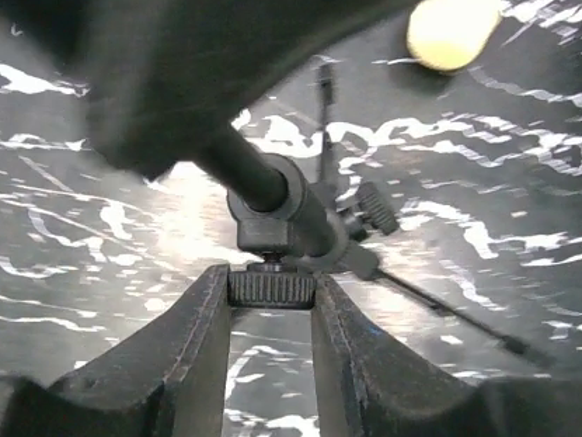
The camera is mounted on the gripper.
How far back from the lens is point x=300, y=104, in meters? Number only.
0.334
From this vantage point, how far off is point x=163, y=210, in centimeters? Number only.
31.2
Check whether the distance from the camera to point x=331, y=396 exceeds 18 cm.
no
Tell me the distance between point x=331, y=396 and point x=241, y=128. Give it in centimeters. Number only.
24.9
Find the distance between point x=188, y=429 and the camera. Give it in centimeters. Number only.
7.4
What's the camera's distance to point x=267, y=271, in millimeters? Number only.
132
